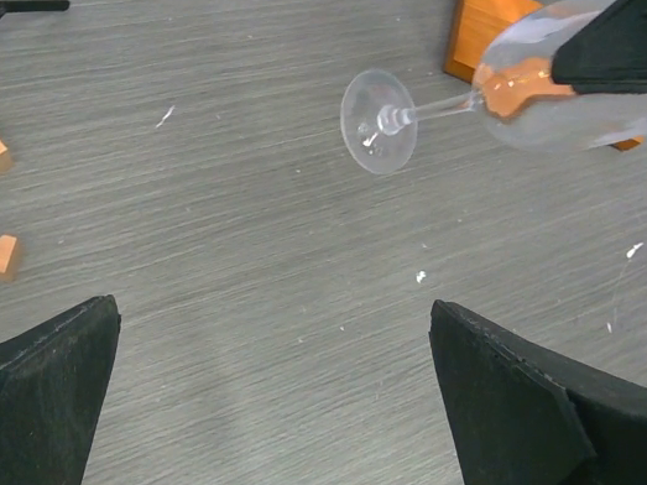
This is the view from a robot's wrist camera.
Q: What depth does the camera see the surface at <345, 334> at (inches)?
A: 16.0 inches
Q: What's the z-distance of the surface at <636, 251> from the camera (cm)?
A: 53.1 centimetres
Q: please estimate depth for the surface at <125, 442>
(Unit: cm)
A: 33.3 centimetres
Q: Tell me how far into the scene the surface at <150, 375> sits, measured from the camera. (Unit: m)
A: 0.351 metres
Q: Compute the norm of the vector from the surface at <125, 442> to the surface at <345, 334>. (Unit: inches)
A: 6.8 inches
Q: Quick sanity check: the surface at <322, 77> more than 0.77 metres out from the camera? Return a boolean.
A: false
